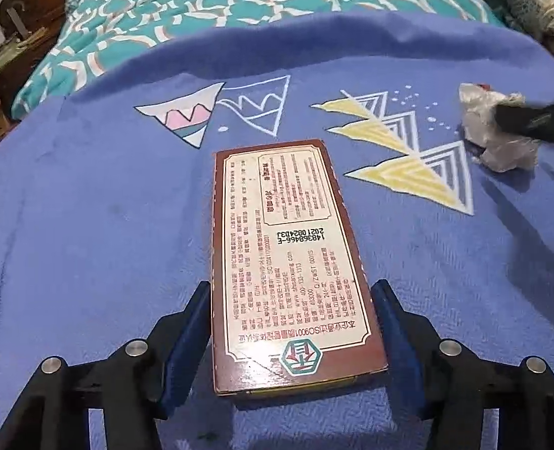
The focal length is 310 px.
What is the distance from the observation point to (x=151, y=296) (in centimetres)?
14.4

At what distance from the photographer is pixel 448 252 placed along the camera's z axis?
143mm

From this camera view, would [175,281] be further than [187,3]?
No

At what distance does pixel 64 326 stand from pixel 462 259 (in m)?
0.21

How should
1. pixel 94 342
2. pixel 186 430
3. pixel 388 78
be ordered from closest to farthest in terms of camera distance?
1. pixel 186 430
2. pixel 94 342
3. pixel 388 78

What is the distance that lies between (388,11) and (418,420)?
382 mm

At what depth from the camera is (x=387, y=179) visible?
17.7cm

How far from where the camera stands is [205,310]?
107 mm

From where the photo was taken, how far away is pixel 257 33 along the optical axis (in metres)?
0.27

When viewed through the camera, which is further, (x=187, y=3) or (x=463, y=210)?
(x=187, y=3)

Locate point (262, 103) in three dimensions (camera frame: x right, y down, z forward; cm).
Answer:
(-1.3, -10.0, 24.3)

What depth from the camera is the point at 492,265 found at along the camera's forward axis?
0.13 metres

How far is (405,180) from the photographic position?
0.17m

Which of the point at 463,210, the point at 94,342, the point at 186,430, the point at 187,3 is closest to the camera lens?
the point at 186,430

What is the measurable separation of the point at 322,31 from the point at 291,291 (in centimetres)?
27.7

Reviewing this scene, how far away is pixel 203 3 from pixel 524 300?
2.278 feet

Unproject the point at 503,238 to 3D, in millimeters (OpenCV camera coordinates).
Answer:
(128, 9, 143)

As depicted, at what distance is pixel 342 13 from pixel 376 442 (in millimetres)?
357

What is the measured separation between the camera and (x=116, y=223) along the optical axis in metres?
0.17

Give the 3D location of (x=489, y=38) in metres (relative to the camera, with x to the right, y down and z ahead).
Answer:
(0.271, -0.240, 0.275)

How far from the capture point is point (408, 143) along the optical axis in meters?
0.20

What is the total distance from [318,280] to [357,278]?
15mm

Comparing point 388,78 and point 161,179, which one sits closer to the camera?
point 161,179
